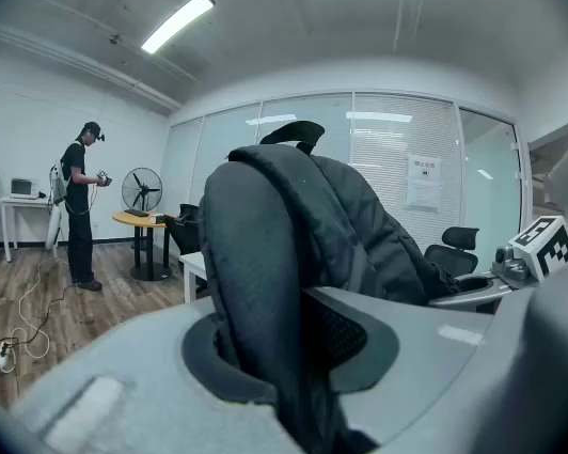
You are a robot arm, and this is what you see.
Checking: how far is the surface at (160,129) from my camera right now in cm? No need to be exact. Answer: Roughly 234 cm
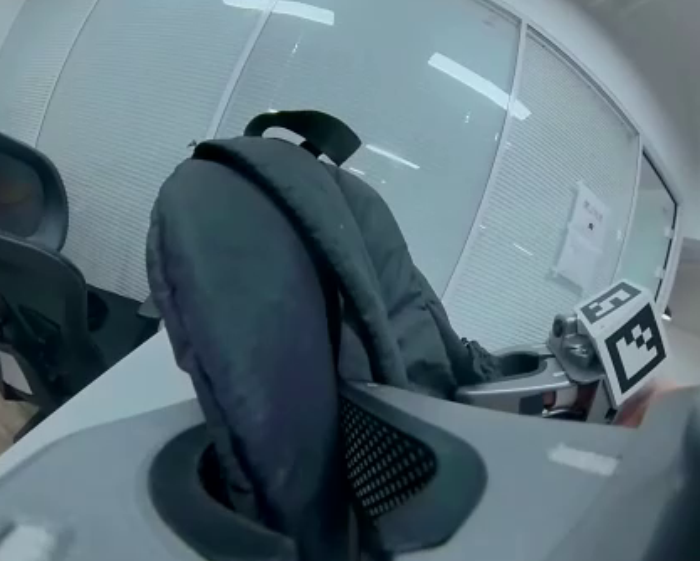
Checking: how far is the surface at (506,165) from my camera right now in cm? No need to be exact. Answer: Roughly 98 cm
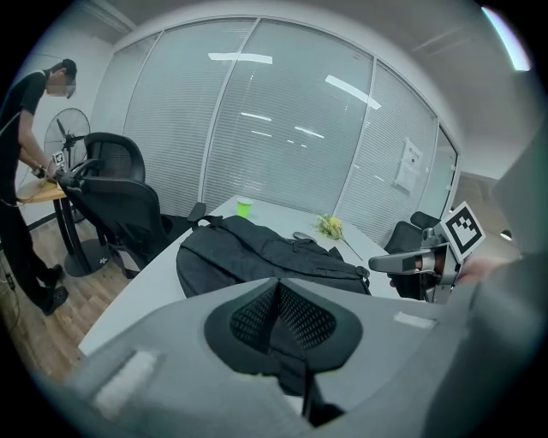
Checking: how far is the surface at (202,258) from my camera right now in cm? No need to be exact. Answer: Roughly 21 cm
